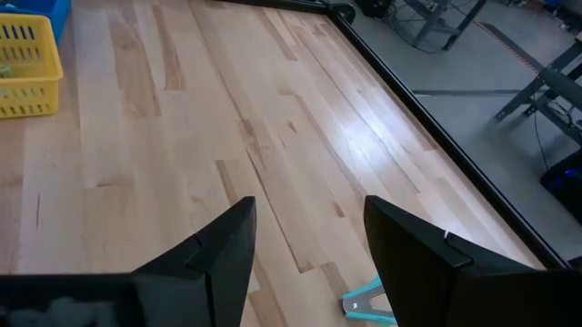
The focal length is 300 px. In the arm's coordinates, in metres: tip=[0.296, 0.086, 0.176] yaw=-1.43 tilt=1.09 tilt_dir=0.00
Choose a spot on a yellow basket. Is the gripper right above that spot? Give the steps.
Yellow basket: at (29, 54)
Going straight down, the gripper lands: below the picture
Gap right in the picture ~ -0.285 m
Gap up in the picture ~ 0.266 m
Picture right, in the arm's axes = (cos(yaw), sin(yaw)) = (cos(-1.43), sin(-1.43)) = (0.140, -0.990)
Picture up, in the arm's axes = (-sin(yaw), cos(yaw)) = (0.990, 0.140)
Move = gap right * picture right + gap up * picture up = -0.285 * (0.140, -0.990) + 0.266 * (0.990, 0.140) = (0.223, 0.319) m
Target = tip + move = (0.296, 0.086) + (0.223, 0.319) = (0.519, 0.405) m
Length of the move = sqrt(0.223**2 + 0.319**2) = 0.389 m
Lined up (within 0.02 m)? 0.389 >= 0.02, so no
